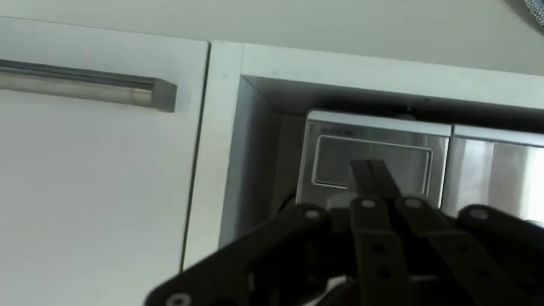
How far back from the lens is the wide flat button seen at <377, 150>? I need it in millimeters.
236 millimeters
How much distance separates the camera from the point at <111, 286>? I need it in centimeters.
24.3 centimeters
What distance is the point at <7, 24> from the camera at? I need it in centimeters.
24.2 centimeters
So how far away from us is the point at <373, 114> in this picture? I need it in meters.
0.324 meters
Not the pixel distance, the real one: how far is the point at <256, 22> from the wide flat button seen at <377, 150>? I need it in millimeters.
416 millimeters
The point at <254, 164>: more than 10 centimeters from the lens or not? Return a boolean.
True
